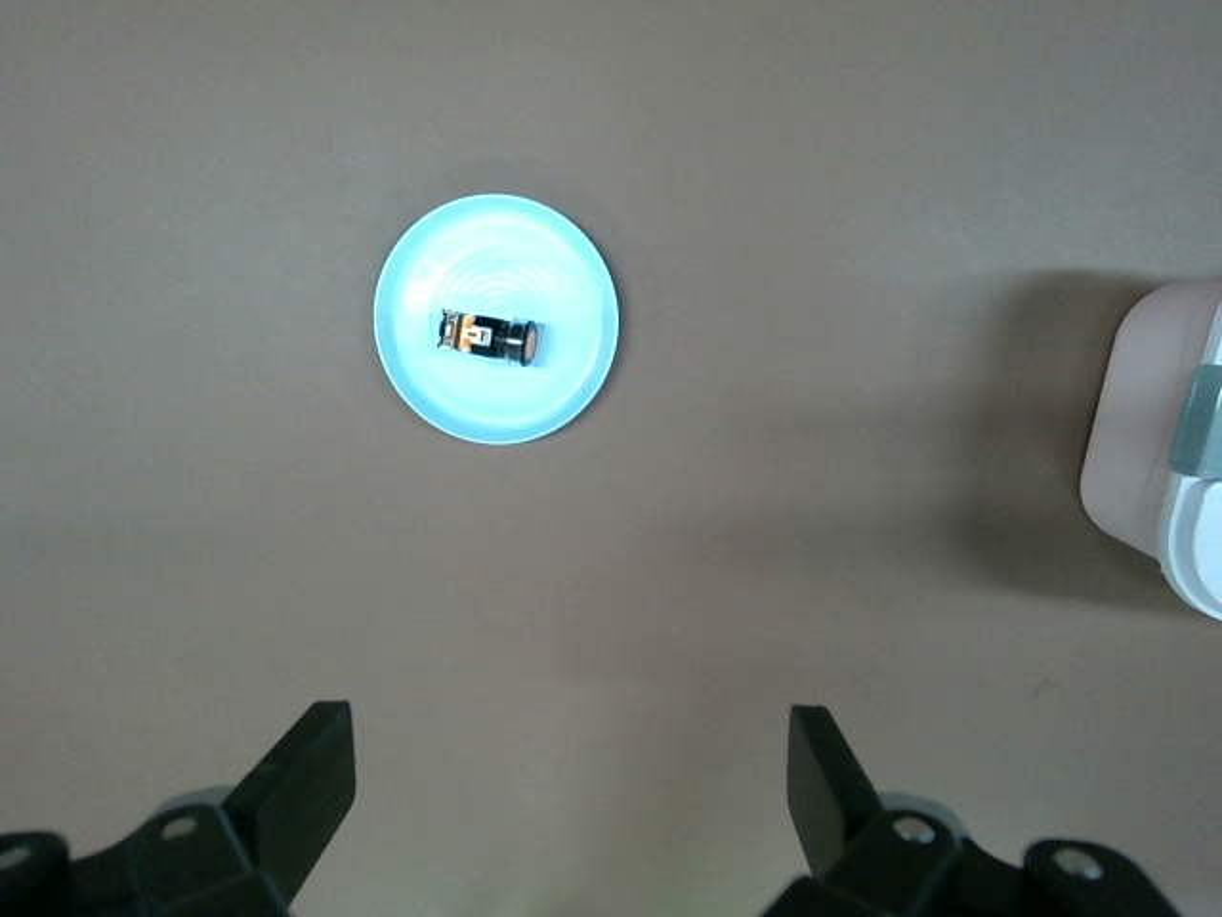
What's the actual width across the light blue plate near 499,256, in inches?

7.3 inches

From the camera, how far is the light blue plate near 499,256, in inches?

22.1 inches

